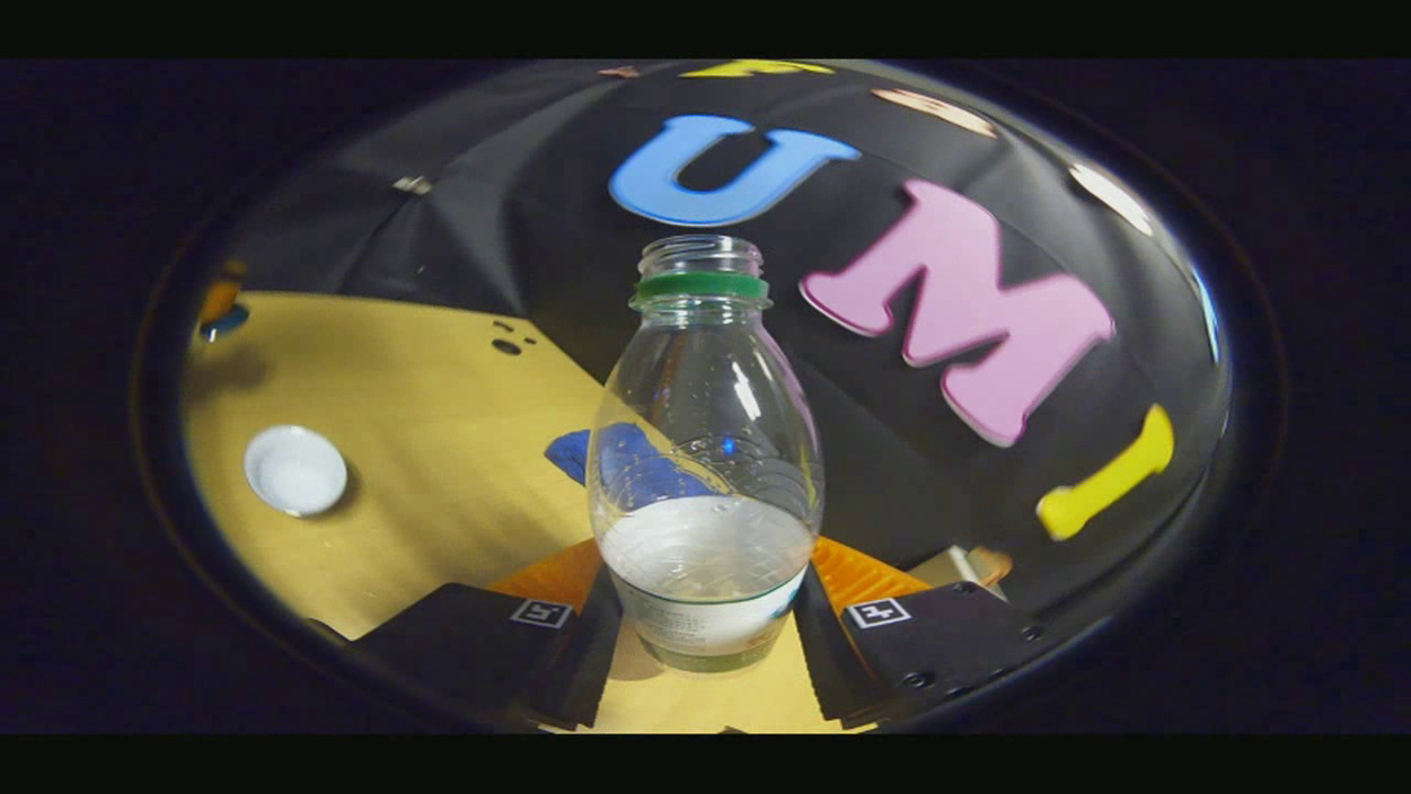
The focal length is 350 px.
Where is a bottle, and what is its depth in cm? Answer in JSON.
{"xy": [702, 439], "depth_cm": 7.8}
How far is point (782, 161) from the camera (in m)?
0.35
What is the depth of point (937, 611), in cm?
6.1
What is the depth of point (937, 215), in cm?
30.9
